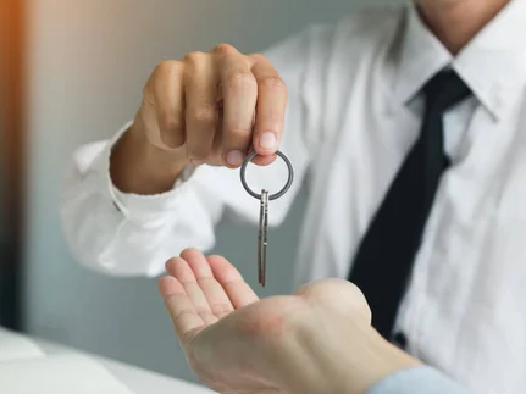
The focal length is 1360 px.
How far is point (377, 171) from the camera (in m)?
1.311
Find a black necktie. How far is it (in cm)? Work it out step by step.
Position in the image: (405, 209)
Endpoints: (374, 326), (449, 70)
Size in pixels = sqrt((449 - 374)^2 + (326 - 70)^2) = 267 px
True size ≈ 24.4 cm
Depth = focal length * true size / size in pixels = 1360 * 24.4 / 267 = 124.3 cm
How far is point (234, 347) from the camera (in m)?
0.797
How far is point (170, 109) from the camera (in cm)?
97.4
